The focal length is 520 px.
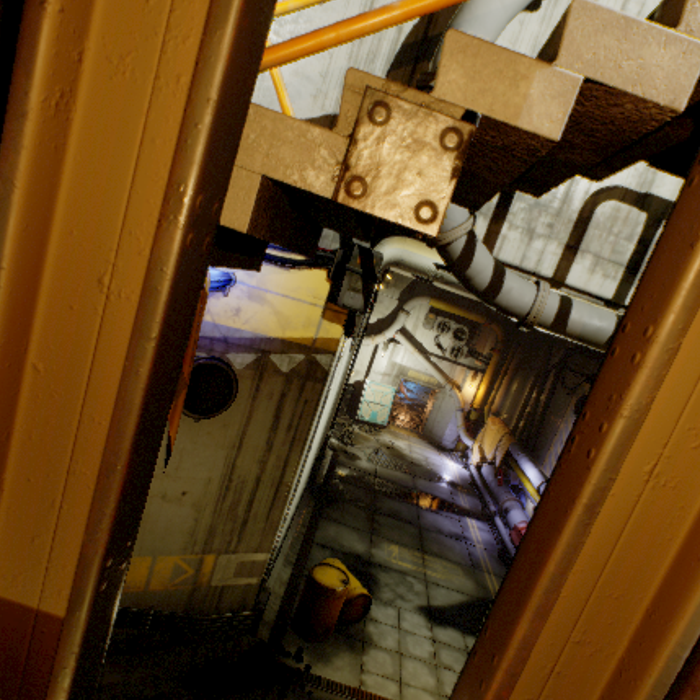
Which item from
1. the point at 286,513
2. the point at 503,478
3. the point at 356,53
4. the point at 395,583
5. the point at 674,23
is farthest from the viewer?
the point at 503,478

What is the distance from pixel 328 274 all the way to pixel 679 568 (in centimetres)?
584

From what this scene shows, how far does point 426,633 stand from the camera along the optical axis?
10350 millimetres

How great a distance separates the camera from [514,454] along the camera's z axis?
63.0 ft

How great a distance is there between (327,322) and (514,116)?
5.22 m

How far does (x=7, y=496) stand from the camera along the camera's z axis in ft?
5.65

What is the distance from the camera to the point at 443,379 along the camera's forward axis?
24685mm

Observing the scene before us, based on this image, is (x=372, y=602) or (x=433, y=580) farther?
(x=433, y=580)

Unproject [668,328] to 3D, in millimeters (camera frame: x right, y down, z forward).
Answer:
(826, -48, 1341)

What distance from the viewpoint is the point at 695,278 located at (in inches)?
52.1

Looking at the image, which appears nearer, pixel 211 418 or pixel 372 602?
pixel 211 418

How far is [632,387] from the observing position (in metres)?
1.37

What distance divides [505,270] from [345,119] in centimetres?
475

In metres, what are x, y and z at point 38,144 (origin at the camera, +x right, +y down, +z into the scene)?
(-0.81, -0.52, 1.45)

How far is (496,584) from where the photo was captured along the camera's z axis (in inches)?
526

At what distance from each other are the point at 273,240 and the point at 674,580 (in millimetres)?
2235

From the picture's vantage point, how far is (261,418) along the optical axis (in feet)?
23.4

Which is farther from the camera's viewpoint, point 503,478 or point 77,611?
point 503,478

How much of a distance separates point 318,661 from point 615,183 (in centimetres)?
873

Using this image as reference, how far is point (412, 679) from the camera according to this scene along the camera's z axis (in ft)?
29.2

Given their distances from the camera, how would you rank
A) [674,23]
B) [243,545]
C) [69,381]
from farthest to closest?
[243,545] → [674,23] → [69,381]

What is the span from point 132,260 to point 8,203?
0.32 meters

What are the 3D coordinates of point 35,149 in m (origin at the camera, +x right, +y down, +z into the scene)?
(-0.81, -0.51, 1.44)
